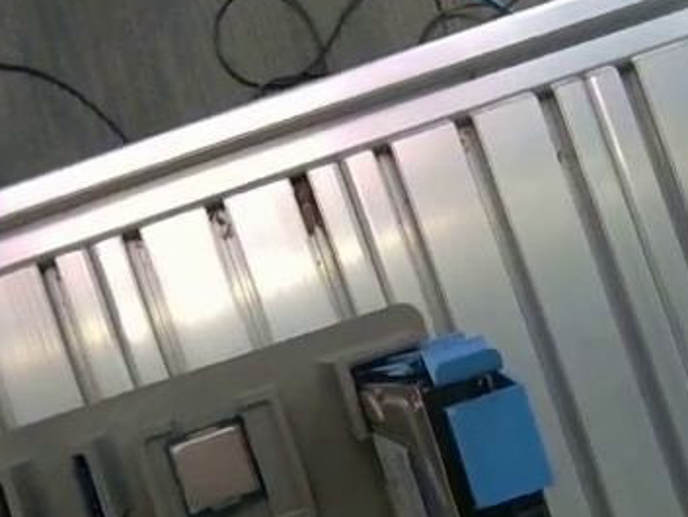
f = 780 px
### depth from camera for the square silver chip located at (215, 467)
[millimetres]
328

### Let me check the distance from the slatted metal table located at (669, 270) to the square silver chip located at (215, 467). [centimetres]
22

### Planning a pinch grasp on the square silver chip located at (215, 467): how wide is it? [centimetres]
3

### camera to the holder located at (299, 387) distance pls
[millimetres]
337

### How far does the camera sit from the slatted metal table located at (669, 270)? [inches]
14

